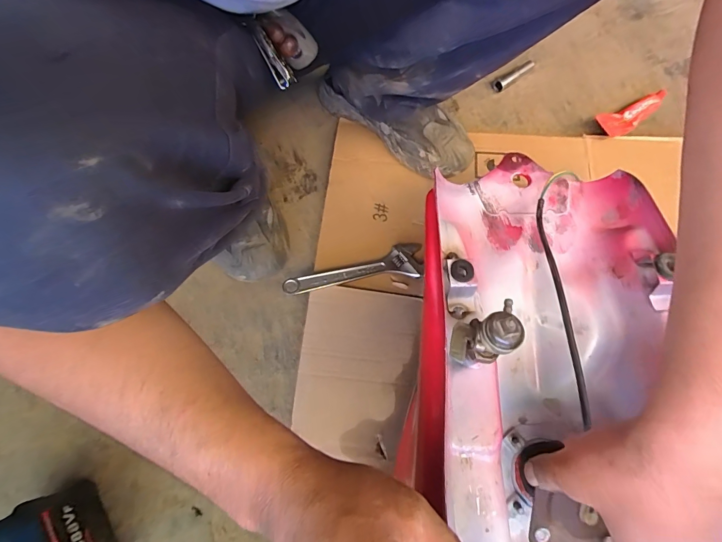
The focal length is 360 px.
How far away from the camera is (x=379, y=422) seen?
43.3cm

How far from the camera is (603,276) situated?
0.35 m

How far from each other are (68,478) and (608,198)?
686 millimetres

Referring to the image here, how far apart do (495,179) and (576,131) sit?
292 mm

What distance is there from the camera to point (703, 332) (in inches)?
6.28

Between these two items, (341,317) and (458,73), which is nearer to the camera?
(458,73)

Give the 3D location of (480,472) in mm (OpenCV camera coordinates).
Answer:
(84, 141, 253)

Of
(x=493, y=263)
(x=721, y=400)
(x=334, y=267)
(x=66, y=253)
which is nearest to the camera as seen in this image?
(x=66, y=253)

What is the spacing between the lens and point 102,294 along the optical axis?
0.493 feet

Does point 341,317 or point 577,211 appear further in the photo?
point 341,317

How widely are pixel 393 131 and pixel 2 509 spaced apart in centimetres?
68.9

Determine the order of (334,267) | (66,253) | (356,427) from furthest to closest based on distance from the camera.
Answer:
(334,267) > (356,427) > (66,253)

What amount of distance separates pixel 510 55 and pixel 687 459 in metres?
0.36

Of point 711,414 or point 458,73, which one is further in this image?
point 458,73

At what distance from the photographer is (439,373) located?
0.27 meters

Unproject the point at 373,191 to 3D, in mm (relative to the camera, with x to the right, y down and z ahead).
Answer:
(19, -118, 532)

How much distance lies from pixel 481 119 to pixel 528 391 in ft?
1.48

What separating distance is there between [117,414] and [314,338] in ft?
0.80

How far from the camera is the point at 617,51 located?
644mm

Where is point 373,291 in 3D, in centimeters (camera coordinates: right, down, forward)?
(1.6, 2.6, 47.4)

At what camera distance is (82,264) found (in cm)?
13.3

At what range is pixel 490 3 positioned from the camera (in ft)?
0.92

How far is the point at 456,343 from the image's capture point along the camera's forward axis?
0.781ft
